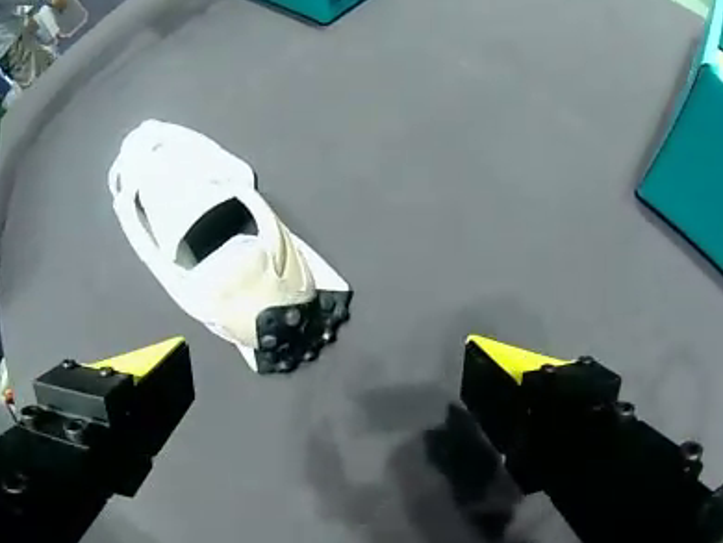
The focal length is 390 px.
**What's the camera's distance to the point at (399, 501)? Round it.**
23 cm

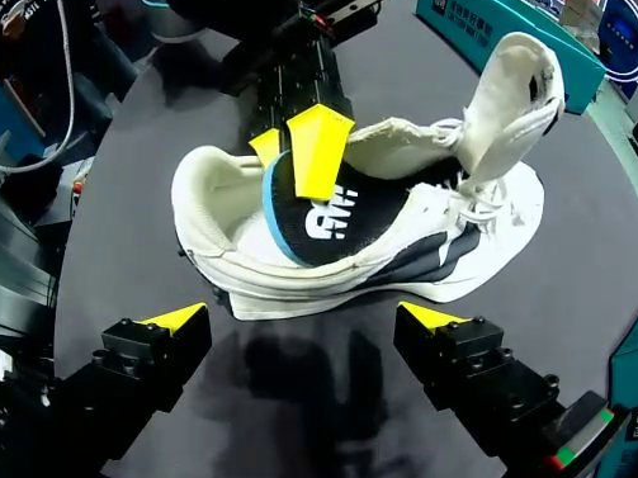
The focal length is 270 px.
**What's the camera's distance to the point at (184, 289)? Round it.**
19 cm

